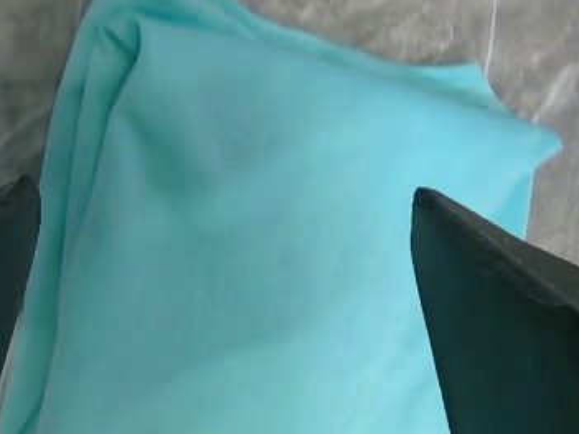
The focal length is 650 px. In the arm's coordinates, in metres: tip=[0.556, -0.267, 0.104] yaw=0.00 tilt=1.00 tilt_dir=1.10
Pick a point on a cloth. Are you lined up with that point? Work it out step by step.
Cloth: pixel (223, 345)
Going straight down, the gripper lands at: (120, 174)
Error right in the image: about 0.035 m
Error up in the image: about -0.058 m
Image right, in the arm's axes = (cos(yaw), sin(yaw)) = (cos(0.00), sin(0.00)) = (1.000, 0.000)
Image up, in the arm's axes = (-sin(yaw), cos(yaw)) = (0.000, 1.000)
Move = error right * image right + error up * image up = 0.035 * (1.000, 0.000) + (-0.058) * (0.000, 1.000) = (0.035, -0.058) m
Goal = tip + move = (0.556, -0.267) + (0.035, -0.058) = (0.591, -0.325) m
Length of the move = sqrt(0.035^2 + (-0.058)^2) = 0.068 m
Lined up (within 0.02 m)? 0.068 >= 0.02, so no
